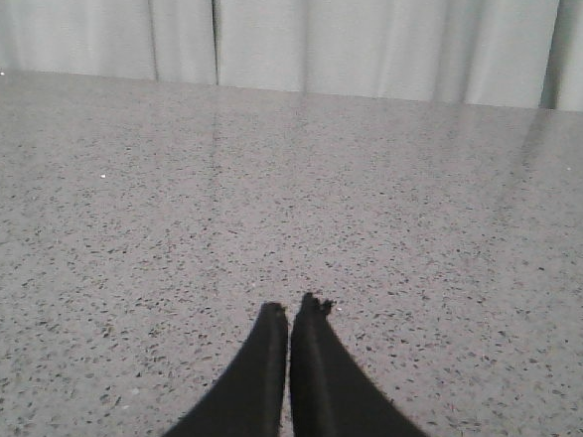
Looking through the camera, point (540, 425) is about 18.9 centimetres away.
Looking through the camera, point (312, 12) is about 55.5 centimetres away.
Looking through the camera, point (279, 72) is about 56.7 centimetres away.
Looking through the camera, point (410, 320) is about 23.4 centimetres away.
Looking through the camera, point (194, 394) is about 18.8 centimetres away.
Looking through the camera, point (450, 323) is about 23.4 centimetres away.
